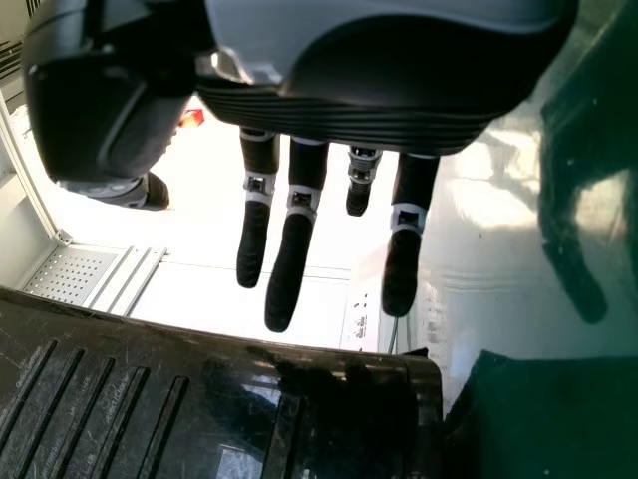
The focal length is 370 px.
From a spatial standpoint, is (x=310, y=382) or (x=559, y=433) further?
(x=310, y=382)

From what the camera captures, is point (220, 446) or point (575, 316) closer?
point (575, 316)

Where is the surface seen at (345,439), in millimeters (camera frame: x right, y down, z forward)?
(4, 72, 105)

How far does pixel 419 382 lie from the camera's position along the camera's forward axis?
4.73 inches

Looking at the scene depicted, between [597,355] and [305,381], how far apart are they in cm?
9.9

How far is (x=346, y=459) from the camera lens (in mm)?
99

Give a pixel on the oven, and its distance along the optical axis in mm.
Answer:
[200, 399], 116 mm

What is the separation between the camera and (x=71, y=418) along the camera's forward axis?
0.337 feet

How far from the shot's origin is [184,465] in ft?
0.315

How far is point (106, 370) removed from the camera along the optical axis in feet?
0.399

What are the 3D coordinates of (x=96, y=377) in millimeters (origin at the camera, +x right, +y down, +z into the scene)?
(-95, 65, 119)

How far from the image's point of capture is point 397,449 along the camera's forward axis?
101 millimetres

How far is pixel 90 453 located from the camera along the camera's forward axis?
0.094m

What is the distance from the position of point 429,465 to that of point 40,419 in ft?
0.476

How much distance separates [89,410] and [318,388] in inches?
3.51

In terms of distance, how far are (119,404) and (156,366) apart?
22 mm

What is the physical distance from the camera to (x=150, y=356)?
129mm

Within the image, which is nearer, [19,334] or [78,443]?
[78,443]
